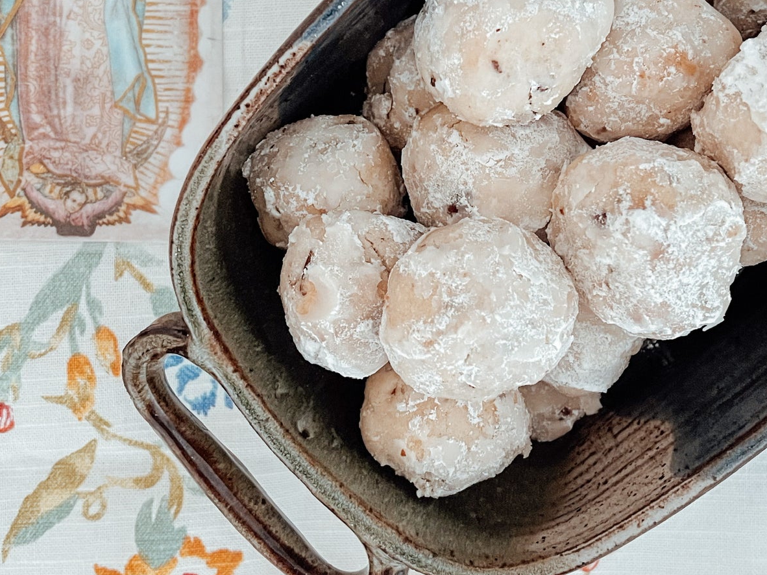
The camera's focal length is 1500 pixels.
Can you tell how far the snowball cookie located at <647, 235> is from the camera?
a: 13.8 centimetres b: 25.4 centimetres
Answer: b
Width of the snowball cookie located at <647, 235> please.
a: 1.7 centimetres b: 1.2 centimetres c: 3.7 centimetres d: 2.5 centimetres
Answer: c
